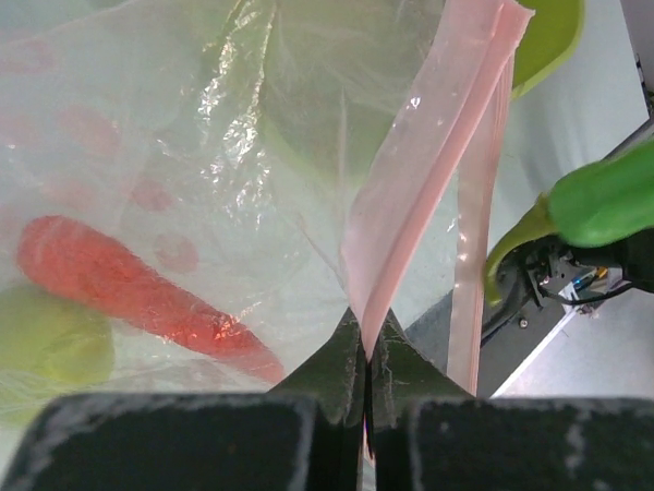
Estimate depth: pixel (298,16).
Approximately 14.9 in.
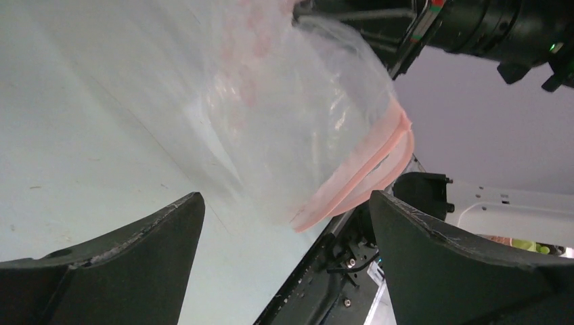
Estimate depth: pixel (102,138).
Approximately 12.1 in.
